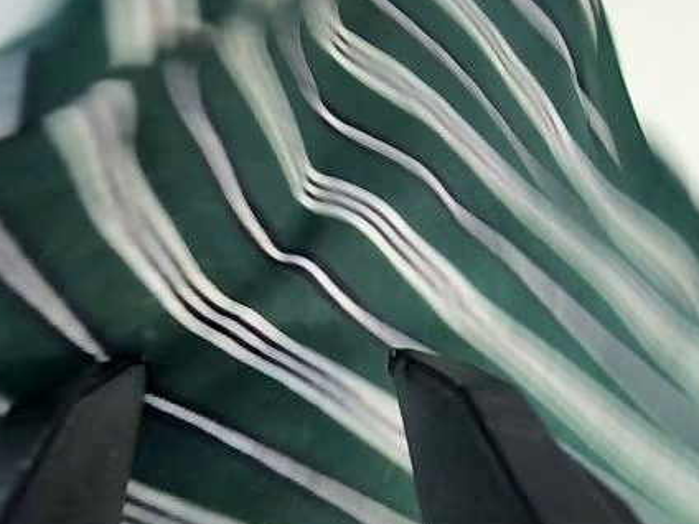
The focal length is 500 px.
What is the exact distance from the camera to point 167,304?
0.095 meters

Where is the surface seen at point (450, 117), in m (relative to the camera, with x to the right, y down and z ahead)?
(0.030, -0.044, 0.162)

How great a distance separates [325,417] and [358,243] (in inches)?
1.76

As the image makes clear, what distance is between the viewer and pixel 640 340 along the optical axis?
0.201 meters

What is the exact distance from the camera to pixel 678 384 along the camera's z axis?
0.209 metres

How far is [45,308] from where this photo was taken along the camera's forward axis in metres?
0.080

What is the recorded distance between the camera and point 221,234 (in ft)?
0.343

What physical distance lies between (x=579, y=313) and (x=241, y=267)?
131 mm

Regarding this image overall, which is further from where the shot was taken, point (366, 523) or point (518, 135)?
point (518, 135)

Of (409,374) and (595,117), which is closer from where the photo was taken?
(409,374)

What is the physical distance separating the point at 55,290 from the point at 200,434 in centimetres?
3.9

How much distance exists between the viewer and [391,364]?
0.101 m

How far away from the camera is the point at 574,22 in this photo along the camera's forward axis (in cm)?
19.8

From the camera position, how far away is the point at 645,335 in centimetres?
20.3

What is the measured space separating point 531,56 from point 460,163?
55 millimetres

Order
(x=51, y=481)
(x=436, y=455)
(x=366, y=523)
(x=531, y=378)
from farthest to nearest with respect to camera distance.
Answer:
(x=531, y=378) → (x=366, y=523) → (x=436, y=455) → (x=51, y=481)

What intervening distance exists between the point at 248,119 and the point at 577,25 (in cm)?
14.5

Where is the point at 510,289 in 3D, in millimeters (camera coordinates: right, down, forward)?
(50, 9, 166)

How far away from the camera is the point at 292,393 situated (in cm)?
10.9

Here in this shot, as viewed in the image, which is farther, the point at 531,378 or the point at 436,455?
the point at 531,378

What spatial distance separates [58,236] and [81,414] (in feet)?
0.109

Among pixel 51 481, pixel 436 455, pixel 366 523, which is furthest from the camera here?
pixel 366 523

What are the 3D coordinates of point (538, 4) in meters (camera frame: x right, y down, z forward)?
(0.063, -0.087, 0.188)
